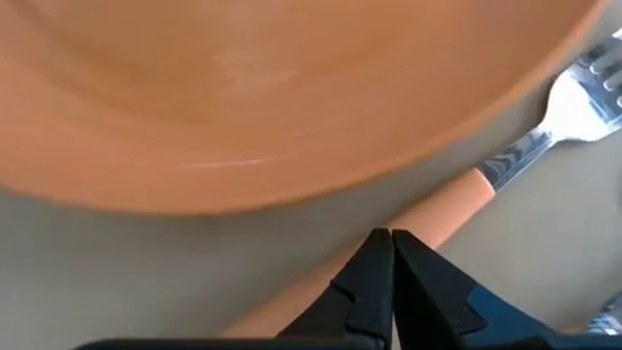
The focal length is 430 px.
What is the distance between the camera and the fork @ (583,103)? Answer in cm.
I'd say 11.3 centimeters.

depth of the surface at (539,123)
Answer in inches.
Close to 4.5 inches.

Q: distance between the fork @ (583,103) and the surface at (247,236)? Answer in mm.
Estimated: 101 millimeters.

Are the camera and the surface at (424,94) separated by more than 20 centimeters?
no

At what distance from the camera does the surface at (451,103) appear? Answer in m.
Maybe 0.093 meters.

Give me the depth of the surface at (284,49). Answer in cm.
11.8 centimeters.

